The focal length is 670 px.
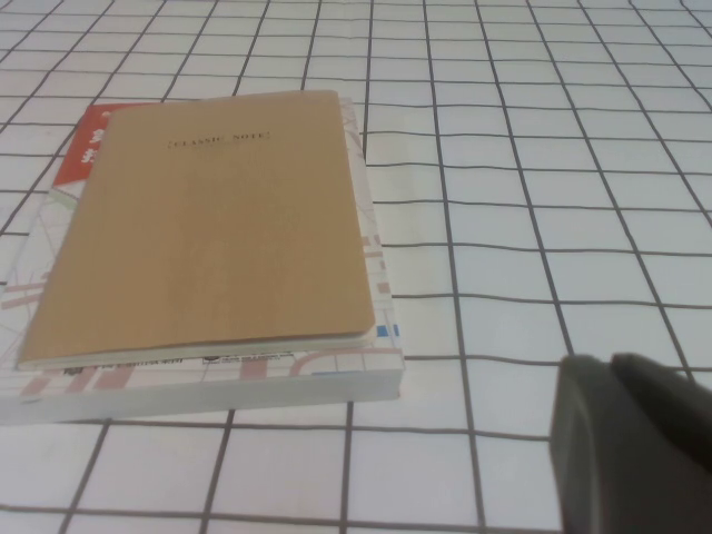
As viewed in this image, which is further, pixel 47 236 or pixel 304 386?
pixel 47 236

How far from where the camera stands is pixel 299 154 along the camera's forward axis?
373 mm

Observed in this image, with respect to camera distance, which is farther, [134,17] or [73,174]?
[134,17]

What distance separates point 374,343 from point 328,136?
15.5cm

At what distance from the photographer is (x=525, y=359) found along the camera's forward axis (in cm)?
29.4

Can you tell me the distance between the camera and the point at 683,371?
28.8 centimetres

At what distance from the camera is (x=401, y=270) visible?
0.339 m

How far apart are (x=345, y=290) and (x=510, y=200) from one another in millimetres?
141

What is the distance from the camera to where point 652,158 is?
41.8 centimetres

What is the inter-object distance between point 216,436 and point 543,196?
232 mm

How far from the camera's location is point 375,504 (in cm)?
24.3

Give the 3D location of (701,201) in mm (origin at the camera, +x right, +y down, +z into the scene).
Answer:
(200, -41, 383)

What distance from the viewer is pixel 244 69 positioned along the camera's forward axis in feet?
1.720

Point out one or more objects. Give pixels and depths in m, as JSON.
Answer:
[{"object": "brown notebook", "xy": [223, 223], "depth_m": 0.328}]

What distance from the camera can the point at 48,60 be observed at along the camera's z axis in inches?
21.33

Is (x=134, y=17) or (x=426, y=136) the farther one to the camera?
(x=134, y=17)

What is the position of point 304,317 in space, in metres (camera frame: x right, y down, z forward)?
(-0.018, 0.018, 0.280)

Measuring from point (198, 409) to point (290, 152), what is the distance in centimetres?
16.1
